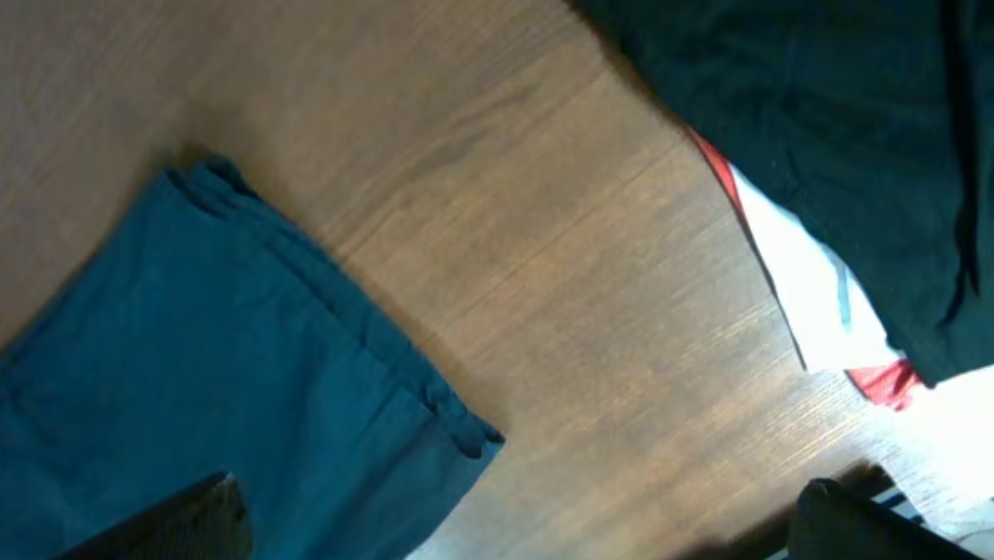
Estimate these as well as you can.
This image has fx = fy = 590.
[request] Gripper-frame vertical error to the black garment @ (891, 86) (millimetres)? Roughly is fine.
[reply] For the arm to point straight at the black garment @ (891, 86), its up/down shift in the gripper's frame is 42 mm up.
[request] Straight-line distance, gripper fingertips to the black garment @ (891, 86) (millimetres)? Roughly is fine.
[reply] The distance separating the black garment @ (891, 86) from the fingertips is 306 mm.
